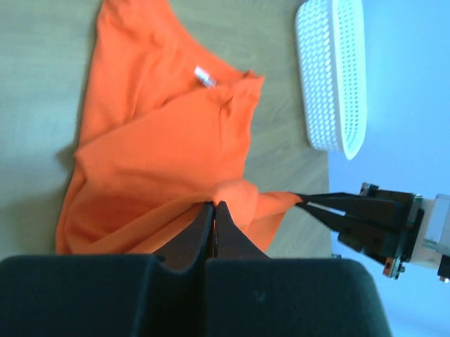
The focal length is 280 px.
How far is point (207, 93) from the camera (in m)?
0.33
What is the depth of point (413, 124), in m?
0.67
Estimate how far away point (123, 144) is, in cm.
24.4
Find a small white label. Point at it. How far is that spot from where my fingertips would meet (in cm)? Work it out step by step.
Where the fingertips would meet: pixel (216, 202), depth ≈ 14.9 cm
Small white label: pixel (202, 75), depth ≈ 32.3 cm
Ahead = object depth - fingertip depth = 32.3 - 14.9 = 17.4 cm
Right of the fingertips ≈ -2.3 cm
Down from the fingertips ≈ -13.0 cm
Total distance = sqrt(ahead^2 + right^2 + down^2) = sqrt(17.4^2 + (-2.3)^2 + (-13.0)^2) = 21.8 cm
